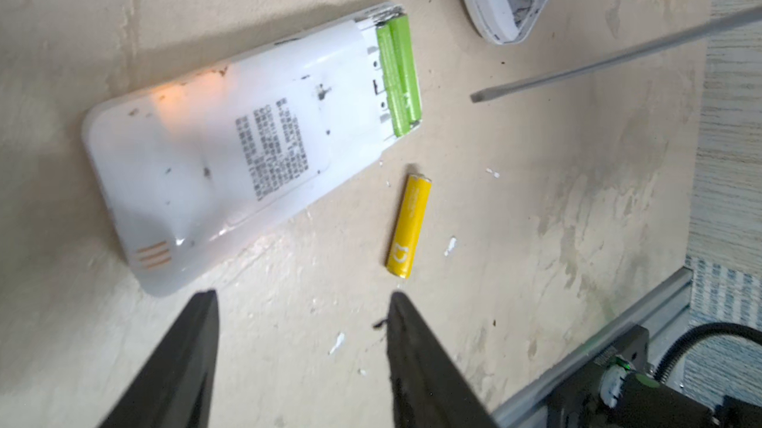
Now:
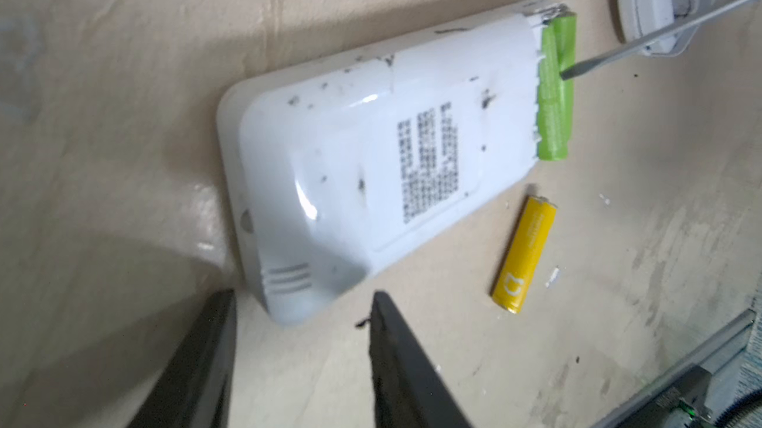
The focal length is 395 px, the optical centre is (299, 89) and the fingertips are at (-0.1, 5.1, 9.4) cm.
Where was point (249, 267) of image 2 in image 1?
[124, 248]
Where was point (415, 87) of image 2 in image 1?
[248, 90]
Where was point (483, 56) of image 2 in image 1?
[315, 58]
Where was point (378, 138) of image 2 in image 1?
[217, 133]
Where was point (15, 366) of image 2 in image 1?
out of view
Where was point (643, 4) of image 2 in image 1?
[482, 3]
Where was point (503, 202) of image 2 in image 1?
[382, 181]
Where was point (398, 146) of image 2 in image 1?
[239, 138]
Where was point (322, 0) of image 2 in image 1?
[174, 26]
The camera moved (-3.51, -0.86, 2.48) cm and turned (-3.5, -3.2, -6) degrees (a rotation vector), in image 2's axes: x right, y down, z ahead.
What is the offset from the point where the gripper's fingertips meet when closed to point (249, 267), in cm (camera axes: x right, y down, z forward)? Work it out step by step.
Same point in image 1: (124, 248)
Lens distortion: small
With the camera's turn undone = (124, 248) rotated by (3.5, 3.2, 6) degrees = (139, 200)
Shift in x = 139 - 249 = -110 px
Pixels from centre = 139 - 299 = -160 px
Depth = (focal length * move right - pixels from centre * move ahead) / shift = (395 * (-3.51) - (-160) * 2.48) / (-110) = (-1386.45 - (-396.8)) / (-110) = -989.65 / (-110) = 9.0 cm
Right of the camera: about -1.2 cm
Down from the camera: about 3.8 cm
From the fingertips = (right, down, depth) - fingertips = (-1.2, 3.8, 9.0) - (-0.1, 5.1, 9.4) = (-1.1, -1.3, -0.4) cm
Between the fingers? maybe
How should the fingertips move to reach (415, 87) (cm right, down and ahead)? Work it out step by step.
Same point in image 1: (248, 90)
Lens distortion: small
With the camera's turn undone = (248, 90) rotated by (3.5, 3.2, 6) degrees = (272, 62)
Shift in x = 272 - 415 = -143 px
Pixels from centre = 272 - 299 = -27 px
Depth = (focal length * move right - pixels from centre * move ahead) / shift = (395 * (-3.51) - (-27) * 2.48) / (-143) = (-1386.45 - (-66.96)) / (-143) = -1319.49 / (-143) = 9.2 cm
Right of the camera = (x - centre x) * depth / focal length = (415 - 299) * 9.2 / 395 = 2.7 cm
Down from the camera = (y - centre y) * depth / focal length = (87 - 89) * 9.2 / 395 = 0.0 cm
From the fingertips = (right, down, depth) - fingertips = (2.7, 0.0, 9.2) - (-0.1, 5.1, 9.4) = (2.8, -5.1, -0.2) cm
Between the fingers? no
